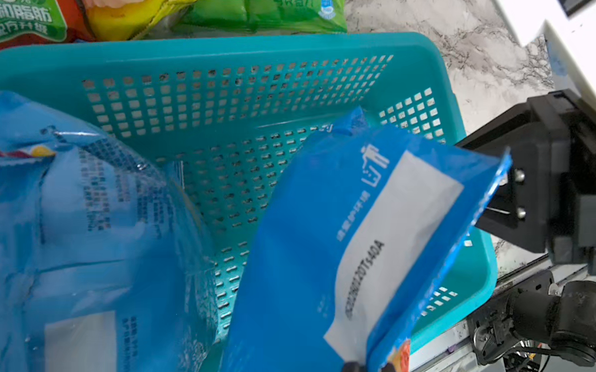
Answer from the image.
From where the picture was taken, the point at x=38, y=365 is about 12.9 cm away.
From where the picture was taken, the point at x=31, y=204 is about 14.1 cm away.
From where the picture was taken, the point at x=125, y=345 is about 14.4 cm away.
